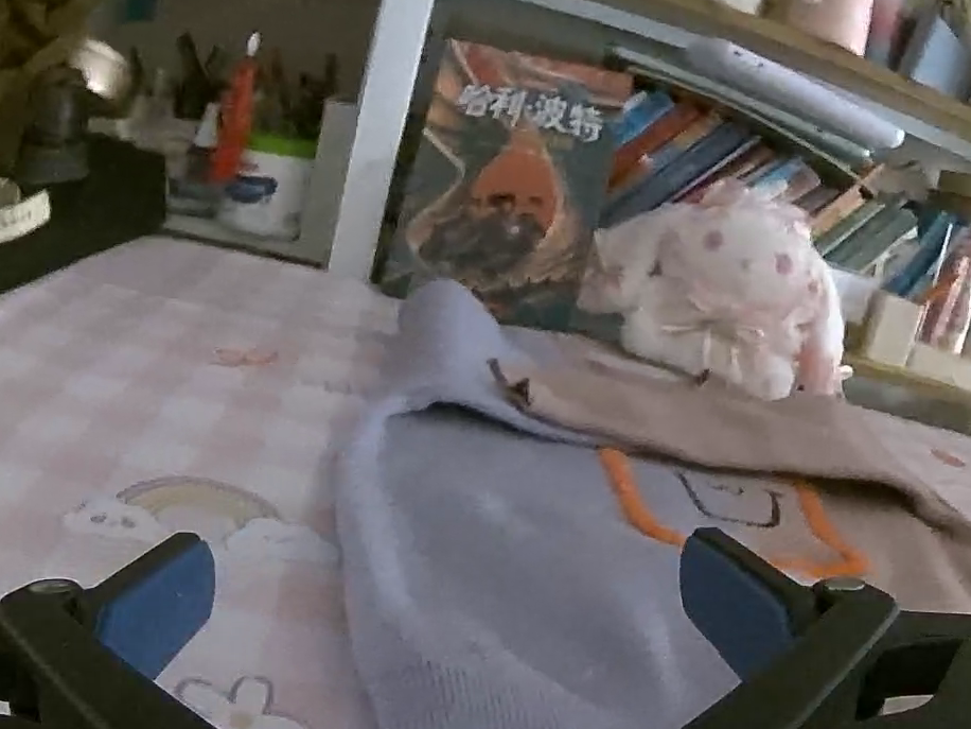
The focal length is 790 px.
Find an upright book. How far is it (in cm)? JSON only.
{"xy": [514, 180], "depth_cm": 65.4}
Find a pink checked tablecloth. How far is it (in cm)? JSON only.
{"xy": [5, 382], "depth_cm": 34.1}
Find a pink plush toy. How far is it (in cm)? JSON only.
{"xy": [726, 297], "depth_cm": 63.4}
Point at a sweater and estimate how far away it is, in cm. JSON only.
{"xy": [504, 573], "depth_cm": 28.4}
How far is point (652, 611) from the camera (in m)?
0.272
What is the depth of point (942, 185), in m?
0.865
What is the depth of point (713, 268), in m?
0.636
